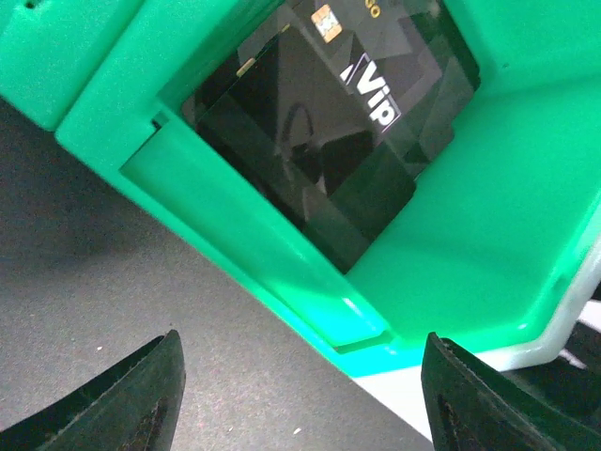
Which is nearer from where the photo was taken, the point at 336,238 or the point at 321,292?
the point at 321,292

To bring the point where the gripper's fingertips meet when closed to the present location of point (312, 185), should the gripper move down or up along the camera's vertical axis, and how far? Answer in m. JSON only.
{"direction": "up", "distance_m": 0.050}

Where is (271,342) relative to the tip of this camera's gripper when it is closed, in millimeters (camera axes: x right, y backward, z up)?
(-13, -57, -14)

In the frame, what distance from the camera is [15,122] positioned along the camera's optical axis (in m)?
0.11

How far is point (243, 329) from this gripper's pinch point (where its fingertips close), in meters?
0.06

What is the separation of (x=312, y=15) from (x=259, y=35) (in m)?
0.02

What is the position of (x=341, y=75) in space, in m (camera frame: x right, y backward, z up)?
(0.015, -0.140, 0.058)

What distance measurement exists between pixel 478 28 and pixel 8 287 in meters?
0.20

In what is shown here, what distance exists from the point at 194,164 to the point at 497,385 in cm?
7.6

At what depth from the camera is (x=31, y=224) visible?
4.35 inches

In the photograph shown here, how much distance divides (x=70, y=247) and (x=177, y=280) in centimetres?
3.5

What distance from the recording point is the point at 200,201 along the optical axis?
0.291ft

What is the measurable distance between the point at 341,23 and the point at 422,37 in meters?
0.04

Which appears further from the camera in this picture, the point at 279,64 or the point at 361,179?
the point at 361,179

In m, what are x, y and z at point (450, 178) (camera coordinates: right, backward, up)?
(0.062, -0.152, 0.021)

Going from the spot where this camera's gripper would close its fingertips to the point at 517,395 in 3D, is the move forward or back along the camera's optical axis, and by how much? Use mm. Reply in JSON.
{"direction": "back", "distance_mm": 33}

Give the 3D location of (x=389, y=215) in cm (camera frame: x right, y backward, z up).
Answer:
(3.8, -16.1, 0.6)

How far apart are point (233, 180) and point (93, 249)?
0.06m

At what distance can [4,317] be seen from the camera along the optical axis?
110mm

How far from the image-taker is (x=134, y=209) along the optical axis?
12.3cm

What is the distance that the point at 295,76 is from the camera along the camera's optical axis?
132mm

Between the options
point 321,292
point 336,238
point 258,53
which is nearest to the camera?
point 321,292

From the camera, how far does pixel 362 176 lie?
15.2cm

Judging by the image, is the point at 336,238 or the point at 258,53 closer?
the point at 258,53

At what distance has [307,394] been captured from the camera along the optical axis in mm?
164

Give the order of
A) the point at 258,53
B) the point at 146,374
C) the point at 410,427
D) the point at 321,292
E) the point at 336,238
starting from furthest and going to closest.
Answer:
the point at 410,427 → the point at 336,238 → the point at 258,53 → the point at 321,292 → the point at 146,374

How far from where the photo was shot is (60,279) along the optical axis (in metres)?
0.12
